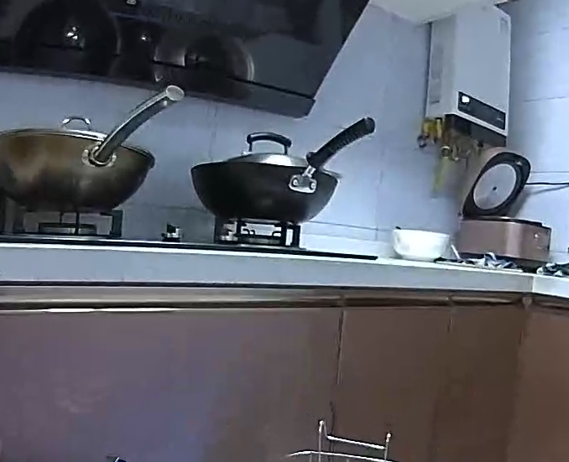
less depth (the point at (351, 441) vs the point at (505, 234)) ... the point at (351, 441)
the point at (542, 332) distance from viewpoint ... 1.13 metres
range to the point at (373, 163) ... 1.62 metres
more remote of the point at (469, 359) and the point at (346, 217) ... the point at (346, 217)
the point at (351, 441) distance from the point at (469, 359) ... 0.35 metres
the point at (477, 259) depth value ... 1.59 metres
